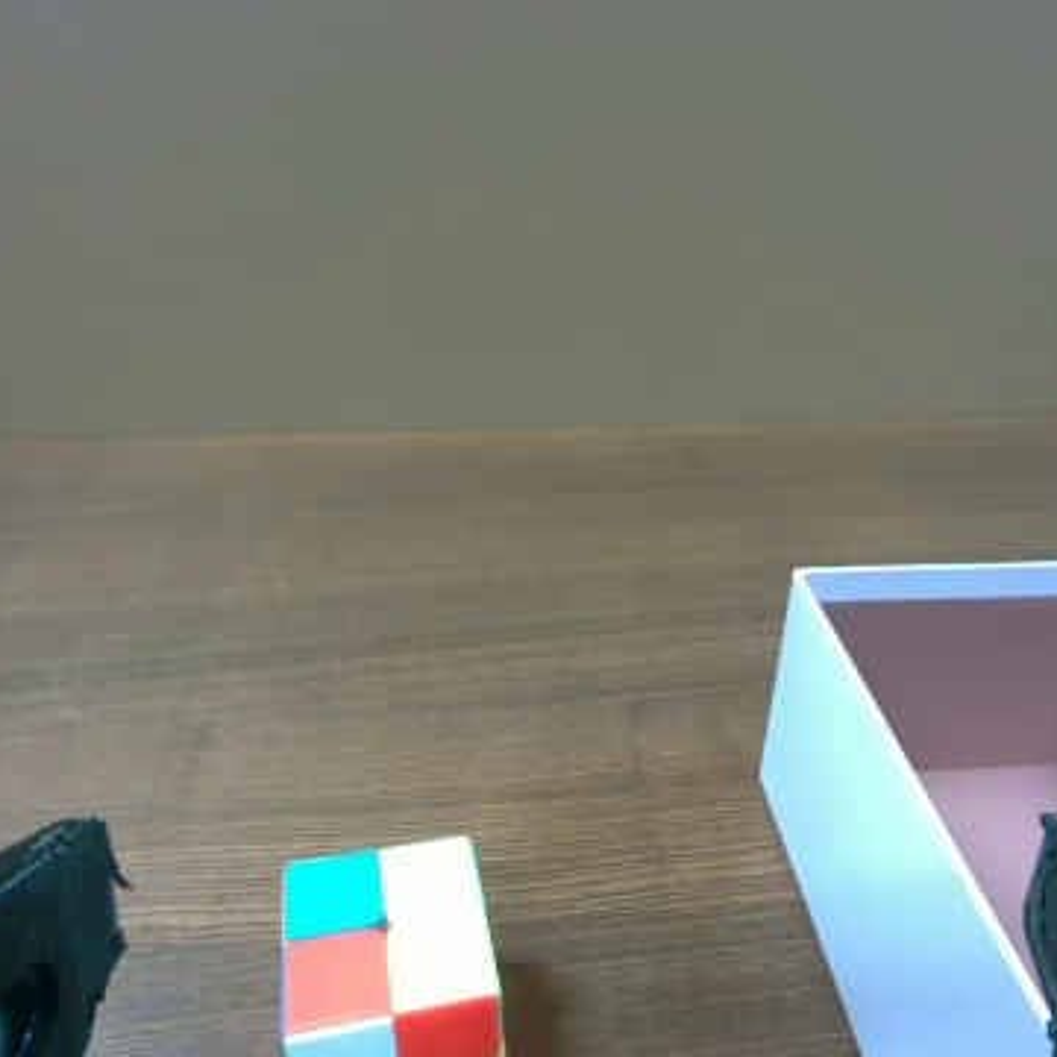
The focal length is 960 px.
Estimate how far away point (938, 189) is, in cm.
59.1
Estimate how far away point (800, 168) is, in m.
0.57
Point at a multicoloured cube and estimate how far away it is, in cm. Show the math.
Position in the image: (389, 958)
Opposite edges: (286, 946), (491, 946)
Size in the image = 491 - 286 = 205 px
True size ≈ 4.9 cm
Distance = focal length × true size / size in the image = 960 × 4.9 / 205 = 22.9 cm
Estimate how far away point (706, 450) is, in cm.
59.9
